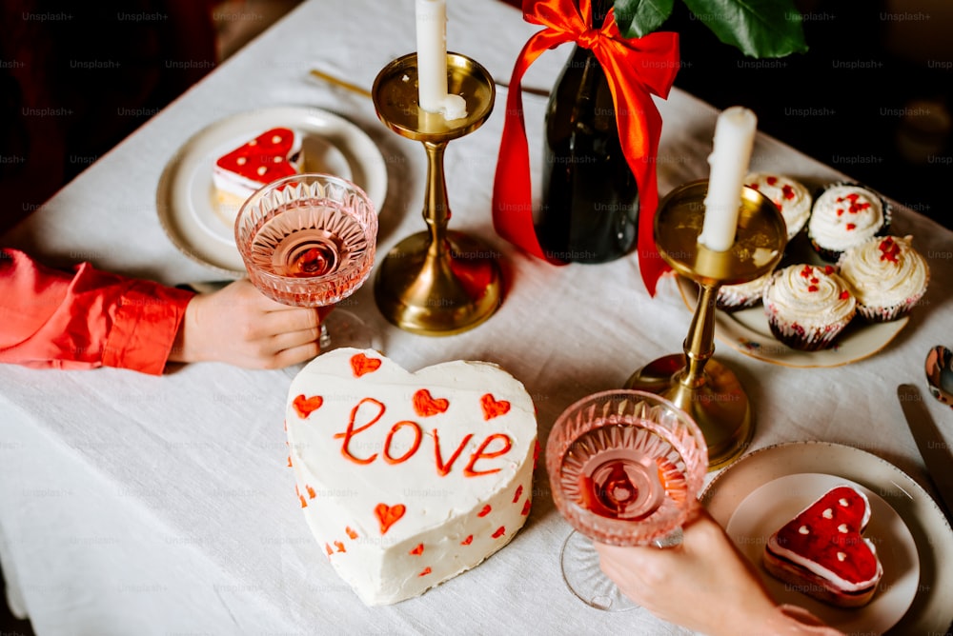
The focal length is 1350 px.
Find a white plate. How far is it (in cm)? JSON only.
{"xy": [231, 133], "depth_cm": 120.6}
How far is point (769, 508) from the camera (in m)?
0.970
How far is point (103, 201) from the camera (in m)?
1.168
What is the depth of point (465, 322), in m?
1.084
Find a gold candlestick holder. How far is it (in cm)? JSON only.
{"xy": [711, 274], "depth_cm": 85.8}
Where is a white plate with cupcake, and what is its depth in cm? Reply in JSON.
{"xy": [823, 282], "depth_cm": 103.5}
